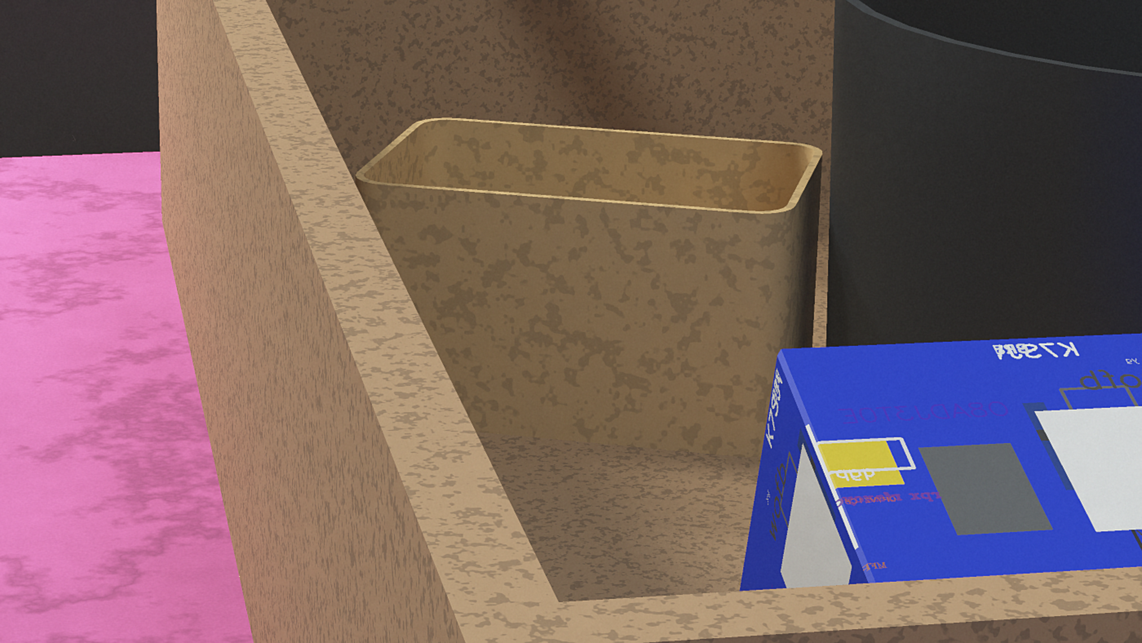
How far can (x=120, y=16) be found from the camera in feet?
3.414

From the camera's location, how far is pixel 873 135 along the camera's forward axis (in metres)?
0.629

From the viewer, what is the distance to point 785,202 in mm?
728

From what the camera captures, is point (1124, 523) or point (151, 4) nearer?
point (1124, 523)

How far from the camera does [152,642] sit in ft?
1.870

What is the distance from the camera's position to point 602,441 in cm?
68.2

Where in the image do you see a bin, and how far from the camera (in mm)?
(604, 275), 668 mm

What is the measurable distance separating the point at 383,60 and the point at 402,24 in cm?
1.3

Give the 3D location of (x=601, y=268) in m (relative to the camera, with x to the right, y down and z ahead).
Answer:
(0.008, -0.013, 0.668)

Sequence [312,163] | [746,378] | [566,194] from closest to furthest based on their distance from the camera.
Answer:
[312,163] → [746,378] → [566,194]

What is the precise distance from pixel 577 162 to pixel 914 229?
0.142 metres

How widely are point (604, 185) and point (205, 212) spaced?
0.400 ft

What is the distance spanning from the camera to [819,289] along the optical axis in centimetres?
81.2

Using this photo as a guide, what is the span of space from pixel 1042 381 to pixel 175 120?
37.2cm

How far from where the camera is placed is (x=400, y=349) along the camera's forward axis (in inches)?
14.91

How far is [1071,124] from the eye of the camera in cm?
57.9

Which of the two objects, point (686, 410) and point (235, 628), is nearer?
point (235, 628)

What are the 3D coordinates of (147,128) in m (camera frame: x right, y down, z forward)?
(-0.164, -0.075, 1.056)
